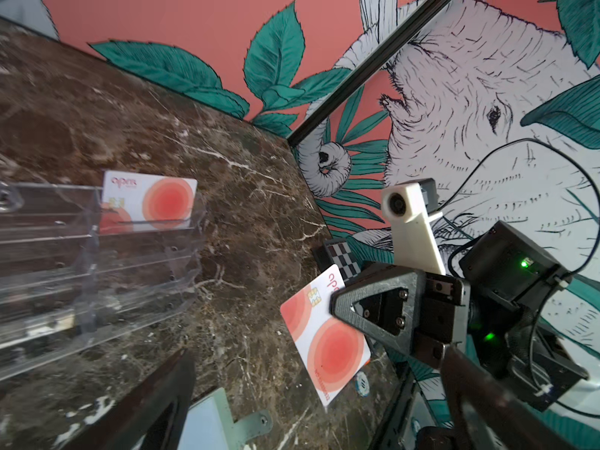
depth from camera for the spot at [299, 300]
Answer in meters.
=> 0.178 m
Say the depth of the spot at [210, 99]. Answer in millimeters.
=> 613 mm
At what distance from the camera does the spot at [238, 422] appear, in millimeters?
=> 310 mm
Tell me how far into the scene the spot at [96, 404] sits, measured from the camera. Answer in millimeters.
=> 238 mm
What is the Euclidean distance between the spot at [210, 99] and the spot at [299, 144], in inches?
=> 13.4 in
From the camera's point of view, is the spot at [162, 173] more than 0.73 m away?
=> no
